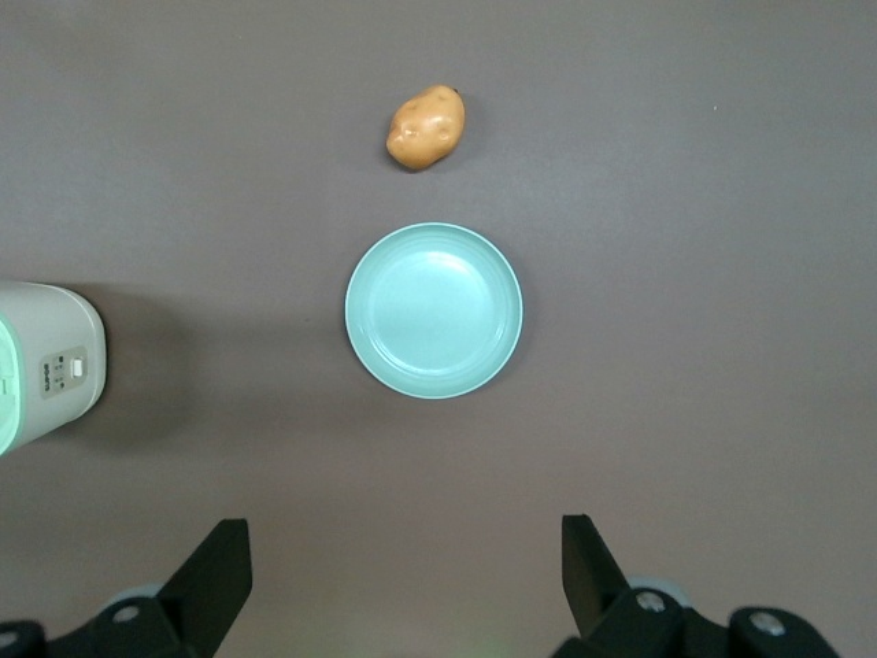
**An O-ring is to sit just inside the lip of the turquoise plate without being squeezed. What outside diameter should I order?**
18.2 cm.

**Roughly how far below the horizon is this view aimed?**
82°.

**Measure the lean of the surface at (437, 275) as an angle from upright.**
89°.

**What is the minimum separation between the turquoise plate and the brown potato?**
5.7 cm.

